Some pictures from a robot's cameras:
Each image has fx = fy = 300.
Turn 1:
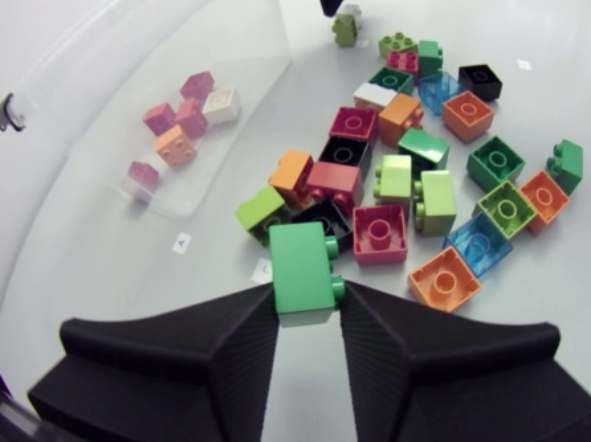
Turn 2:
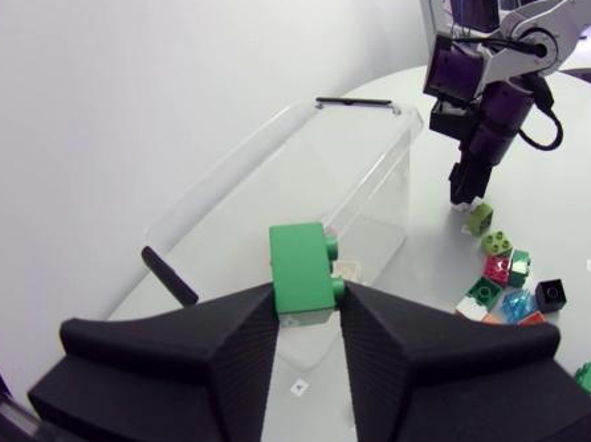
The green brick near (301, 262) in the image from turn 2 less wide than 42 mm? Yes.
